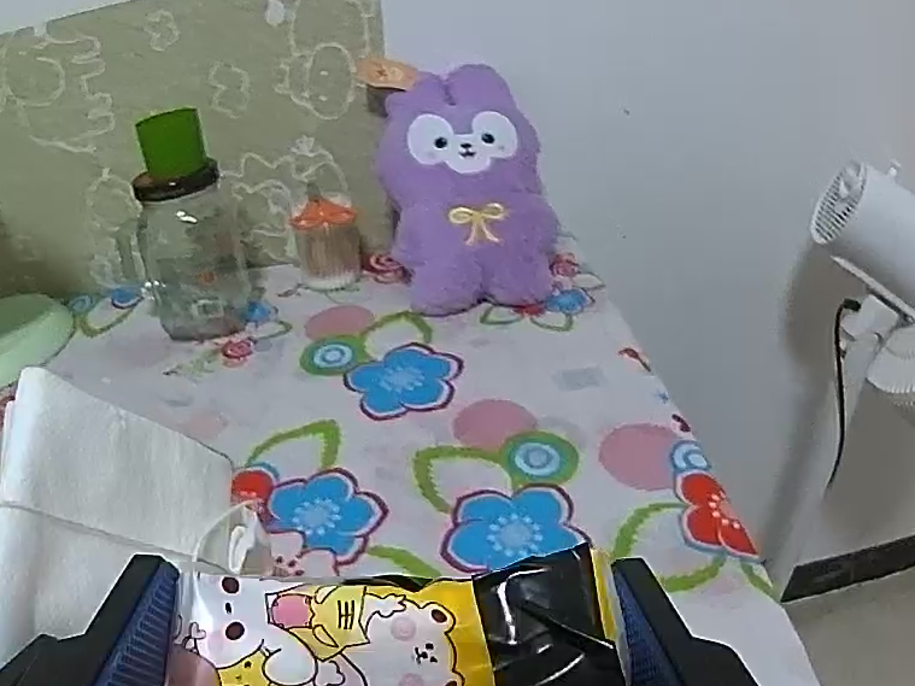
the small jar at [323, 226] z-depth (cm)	62.5
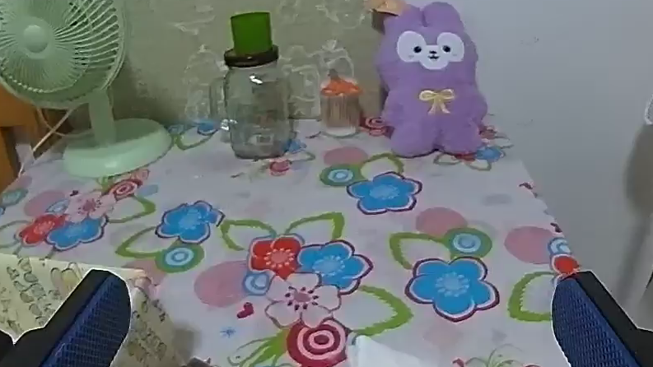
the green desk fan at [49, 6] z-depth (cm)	50.9
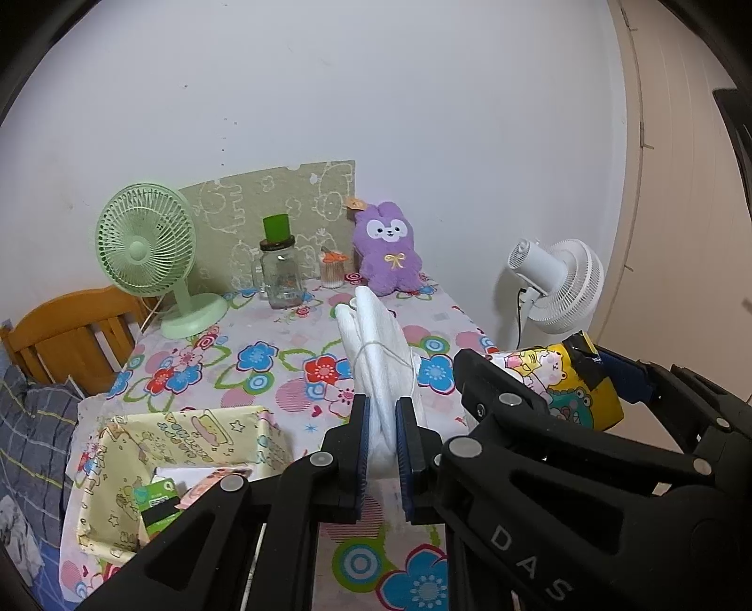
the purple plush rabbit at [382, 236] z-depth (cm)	59.8
